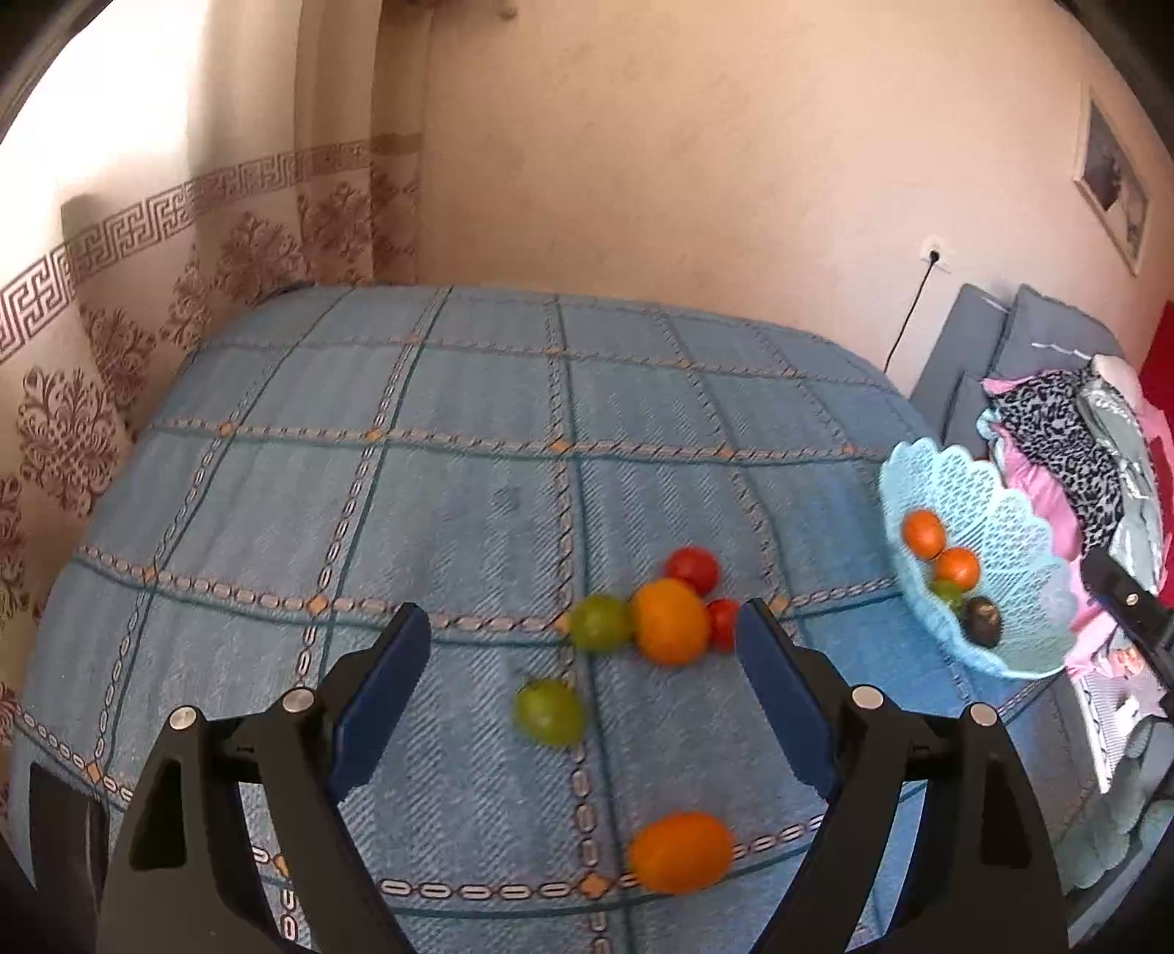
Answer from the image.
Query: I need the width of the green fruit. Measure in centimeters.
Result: Around 2.9 centimetres
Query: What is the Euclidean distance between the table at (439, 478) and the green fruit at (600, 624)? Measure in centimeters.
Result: Around 13.6 centimetres
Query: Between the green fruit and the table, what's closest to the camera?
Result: The green fruit
